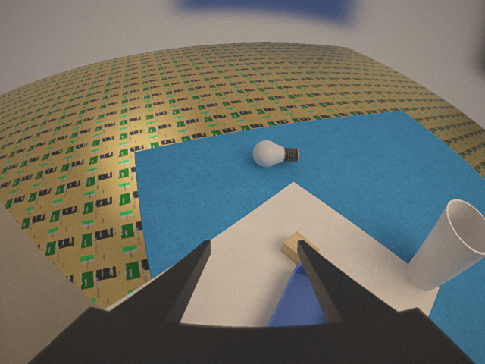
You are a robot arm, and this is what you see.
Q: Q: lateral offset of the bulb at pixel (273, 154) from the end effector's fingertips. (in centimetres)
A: 3.2 cm right.
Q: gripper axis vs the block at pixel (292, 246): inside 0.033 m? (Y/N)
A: N.
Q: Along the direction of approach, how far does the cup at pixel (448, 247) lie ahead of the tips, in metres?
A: 0.042 m.
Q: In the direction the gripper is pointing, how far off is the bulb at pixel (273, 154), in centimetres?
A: 24.3 cm.
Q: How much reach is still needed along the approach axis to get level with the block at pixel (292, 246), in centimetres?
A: 12.1 cm.
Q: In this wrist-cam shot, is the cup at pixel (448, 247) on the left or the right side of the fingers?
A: Right.
